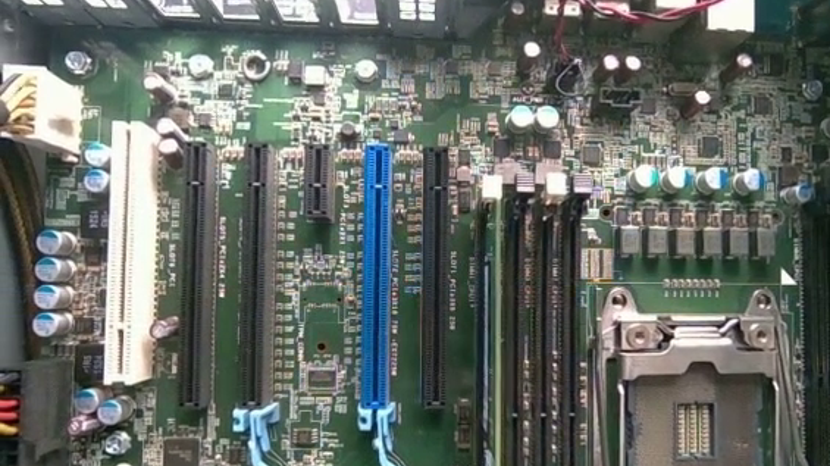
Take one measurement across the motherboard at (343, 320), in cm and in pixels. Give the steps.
Actual size ~ 27.7 cm
Edge pixels: (35, 323), (804, 317)
Size in pixels = sqrt((804 - 35)**2 + (323 - 317)**2) = 769 px
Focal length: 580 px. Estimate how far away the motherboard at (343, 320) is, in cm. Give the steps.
Distance from the camera = focal length * actual size / size in pixels = 580 * 27.7 / 769 = 20.9 cm
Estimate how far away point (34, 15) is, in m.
0.20
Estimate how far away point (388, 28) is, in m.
0.21
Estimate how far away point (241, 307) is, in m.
0.20
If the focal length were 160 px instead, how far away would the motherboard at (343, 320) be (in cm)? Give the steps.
Distance from the camera = focal length * actual size / size in pixels = 160 * 27.7 / 769 = 5.8 cm
